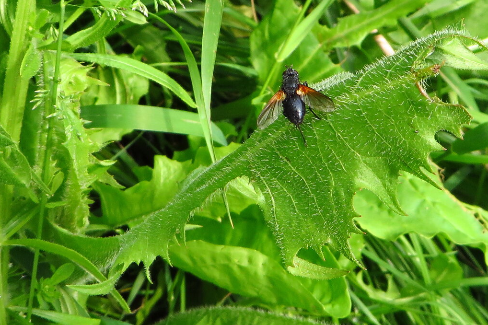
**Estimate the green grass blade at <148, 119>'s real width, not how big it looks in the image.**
0.4 cm.

